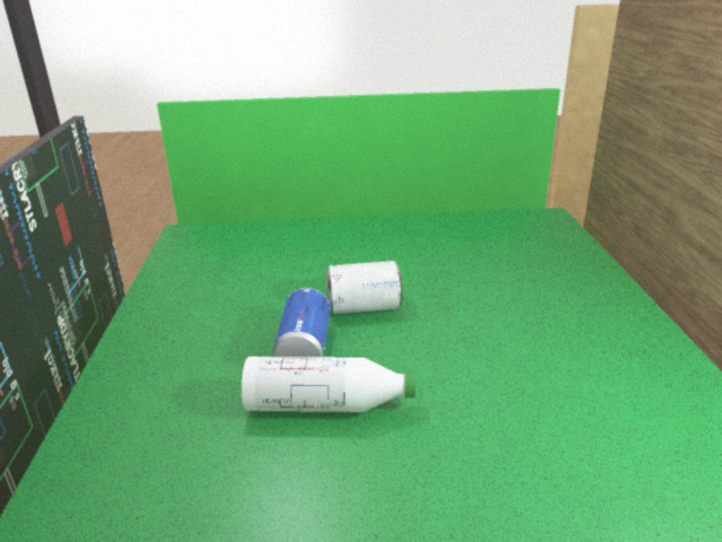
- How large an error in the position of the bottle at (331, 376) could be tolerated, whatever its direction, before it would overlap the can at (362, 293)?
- 6.0 inches.
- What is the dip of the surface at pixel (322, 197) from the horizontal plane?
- 90 deg.
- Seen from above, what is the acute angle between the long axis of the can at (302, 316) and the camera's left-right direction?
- 88 deg.
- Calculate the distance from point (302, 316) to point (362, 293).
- 4.8 inches.
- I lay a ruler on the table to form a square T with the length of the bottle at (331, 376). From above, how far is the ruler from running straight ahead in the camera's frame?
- 3 deg.
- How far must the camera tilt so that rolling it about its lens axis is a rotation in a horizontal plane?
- 62 deg.
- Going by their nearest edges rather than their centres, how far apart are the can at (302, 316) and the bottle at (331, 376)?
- 1.0 inches.
